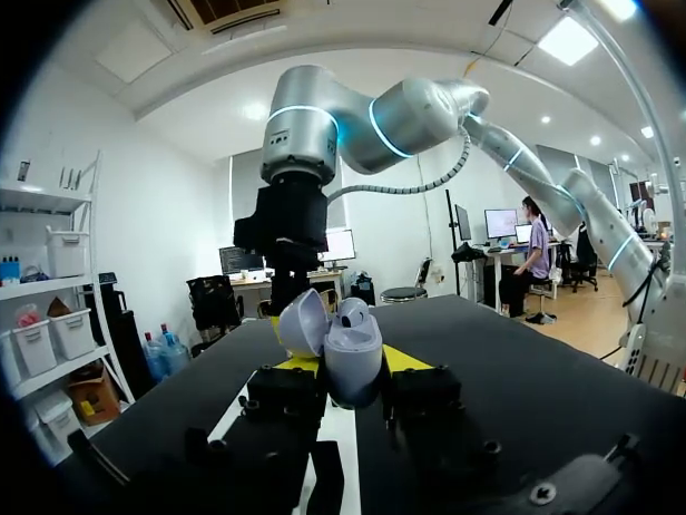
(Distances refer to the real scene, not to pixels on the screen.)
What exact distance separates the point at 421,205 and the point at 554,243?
1.769 metres

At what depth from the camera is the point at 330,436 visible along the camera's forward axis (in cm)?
18.2

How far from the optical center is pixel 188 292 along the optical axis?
2.261 m

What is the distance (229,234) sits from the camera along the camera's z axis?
2.938m

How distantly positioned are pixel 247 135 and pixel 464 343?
3.008 m

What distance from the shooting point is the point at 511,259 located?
7.840 feet

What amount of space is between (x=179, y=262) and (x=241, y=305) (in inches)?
34.83

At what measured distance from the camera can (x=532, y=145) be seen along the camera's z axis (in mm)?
2777

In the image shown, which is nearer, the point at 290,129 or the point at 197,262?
the point at 290,129

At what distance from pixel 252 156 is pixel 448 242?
292.3 centimetres

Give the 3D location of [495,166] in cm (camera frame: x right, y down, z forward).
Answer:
(211.5, -128.4, 260.8)

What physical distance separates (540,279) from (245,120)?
334.6cm

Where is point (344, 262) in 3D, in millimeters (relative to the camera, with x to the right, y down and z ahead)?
(20, 62, 2890)

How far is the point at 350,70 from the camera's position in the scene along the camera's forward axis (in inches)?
62.30

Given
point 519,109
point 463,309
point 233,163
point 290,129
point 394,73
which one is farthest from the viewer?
point 233,163

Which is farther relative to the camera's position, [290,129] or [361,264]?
[361,264]

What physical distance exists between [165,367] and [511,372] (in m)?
2.053

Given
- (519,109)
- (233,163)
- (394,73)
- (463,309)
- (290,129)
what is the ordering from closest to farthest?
(290,129) < (463,309) < (394,73) < (519,109) < (233,163)

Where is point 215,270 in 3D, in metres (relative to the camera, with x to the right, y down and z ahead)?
(-1.739, 0.171, 2.862)

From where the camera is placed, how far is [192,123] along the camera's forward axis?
179.7 cm

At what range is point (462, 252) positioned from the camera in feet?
6.793

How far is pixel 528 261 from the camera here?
5.261 ft
